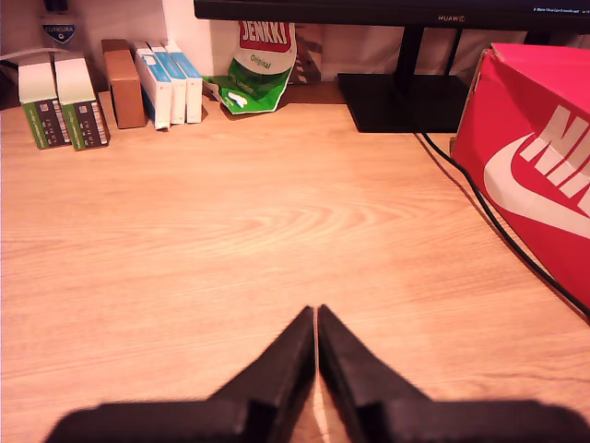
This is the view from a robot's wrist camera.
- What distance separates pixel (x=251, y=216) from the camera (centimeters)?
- 35.8 cm
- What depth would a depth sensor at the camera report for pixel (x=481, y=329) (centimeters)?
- 27.5 cm
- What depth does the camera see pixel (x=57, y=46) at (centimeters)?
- 52.7 cm
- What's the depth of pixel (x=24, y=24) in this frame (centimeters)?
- 51.3 cm
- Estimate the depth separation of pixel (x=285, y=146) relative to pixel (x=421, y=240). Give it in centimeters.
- 11.8 cm
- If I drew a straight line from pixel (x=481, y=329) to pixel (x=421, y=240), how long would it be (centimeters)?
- 9.2 cm
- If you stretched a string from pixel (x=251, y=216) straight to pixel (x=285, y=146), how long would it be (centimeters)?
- 13.5 cm
